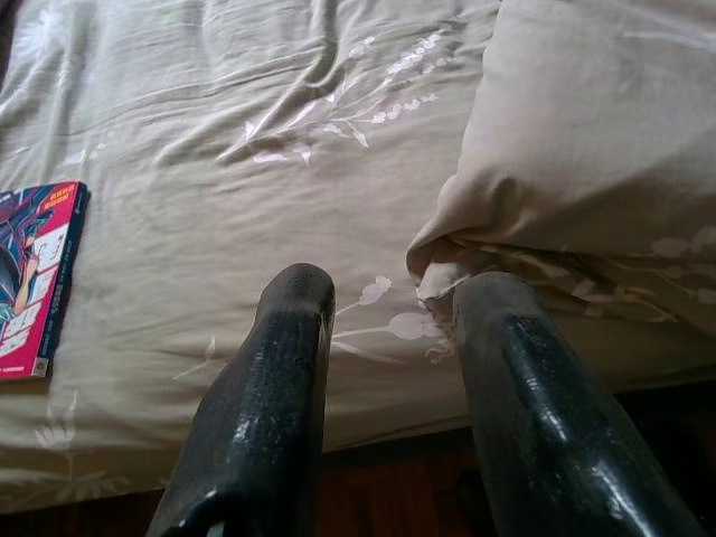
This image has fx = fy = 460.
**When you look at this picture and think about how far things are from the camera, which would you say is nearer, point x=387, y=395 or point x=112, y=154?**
Point x=387, y=395.

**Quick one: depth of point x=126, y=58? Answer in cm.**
Approximately 54 centimeters.

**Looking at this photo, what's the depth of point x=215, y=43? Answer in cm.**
Approximately 52 centimeters.

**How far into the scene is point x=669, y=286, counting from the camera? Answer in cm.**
Approximately 28 centimeters.

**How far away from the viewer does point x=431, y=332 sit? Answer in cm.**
Approximately 36 centimeters.

